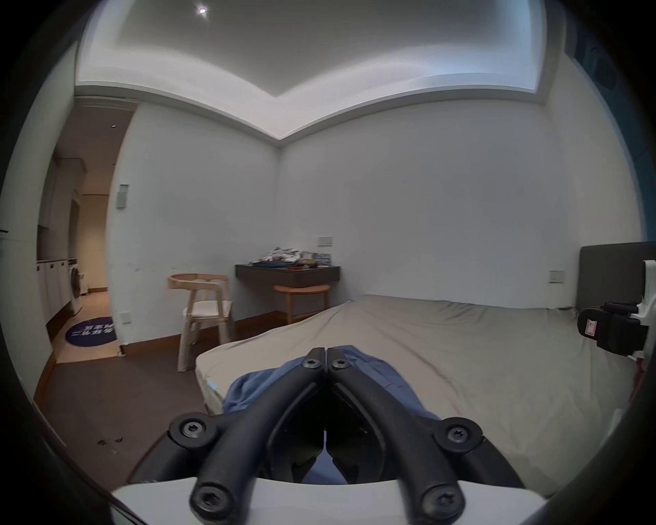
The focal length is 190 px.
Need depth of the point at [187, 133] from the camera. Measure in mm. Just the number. 1343
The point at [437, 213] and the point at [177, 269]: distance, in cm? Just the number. 231.9
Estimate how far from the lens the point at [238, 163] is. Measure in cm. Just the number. 191.9
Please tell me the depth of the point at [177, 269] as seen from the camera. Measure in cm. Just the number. 144.5
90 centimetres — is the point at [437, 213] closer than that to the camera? no
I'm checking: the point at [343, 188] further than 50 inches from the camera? yes
